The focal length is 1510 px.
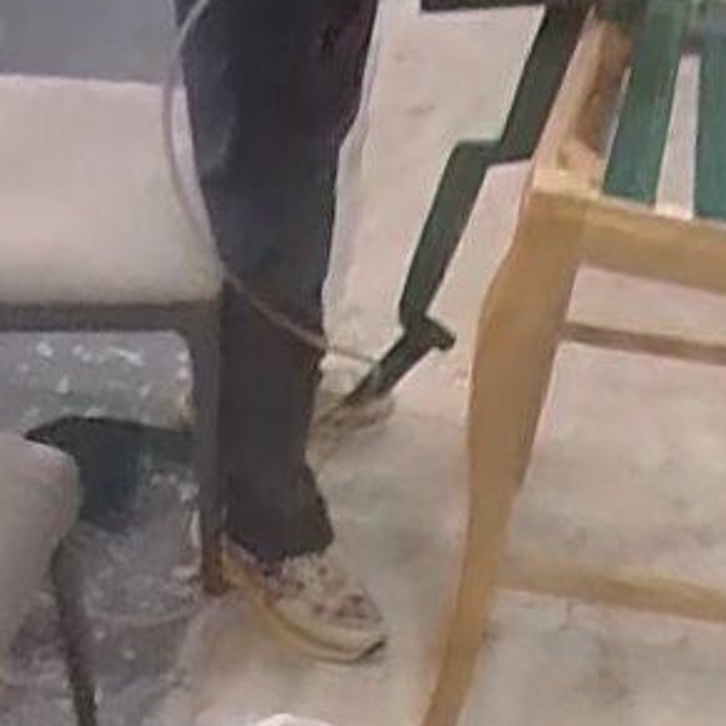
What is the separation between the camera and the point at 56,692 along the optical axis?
170.9cm

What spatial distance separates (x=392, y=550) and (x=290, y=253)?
477mm

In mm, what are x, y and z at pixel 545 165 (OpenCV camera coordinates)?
(150, -162, 1277)

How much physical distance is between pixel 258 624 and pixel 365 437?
392 millimetres

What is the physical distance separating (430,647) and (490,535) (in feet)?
2.037

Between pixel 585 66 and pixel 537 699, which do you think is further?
pixel 537 699

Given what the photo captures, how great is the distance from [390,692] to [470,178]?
579 millimetres

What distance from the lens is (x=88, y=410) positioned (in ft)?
6.918

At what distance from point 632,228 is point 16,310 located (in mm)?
691

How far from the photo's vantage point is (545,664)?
186.0cm

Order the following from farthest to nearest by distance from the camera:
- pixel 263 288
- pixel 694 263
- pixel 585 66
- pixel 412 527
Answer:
pixel 412 527 → pixel 263 288 → pixel 585 66 → pixel 694 263

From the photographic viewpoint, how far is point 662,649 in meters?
1.817

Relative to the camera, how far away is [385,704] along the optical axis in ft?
5.498

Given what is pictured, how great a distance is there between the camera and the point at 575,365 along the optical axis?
7.266 feet

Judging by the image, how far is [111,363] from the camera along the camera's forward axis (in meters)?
2.202

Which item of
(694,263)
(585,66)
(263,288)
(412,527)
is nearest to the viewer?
(694,263)

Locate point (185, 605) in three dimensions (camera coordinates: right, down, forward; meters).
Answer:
(-0.217, 0.296, 1.823)

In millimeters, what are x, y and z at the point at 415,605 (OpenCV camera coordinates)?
(70, 323, 1994)

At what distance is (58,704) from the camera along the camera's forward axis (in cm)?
171.0

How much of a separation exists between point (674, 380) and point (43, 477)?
3.604 ft

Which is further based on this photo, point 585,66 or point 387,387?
point 387,387

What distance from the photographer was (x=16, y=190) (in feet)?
5.603
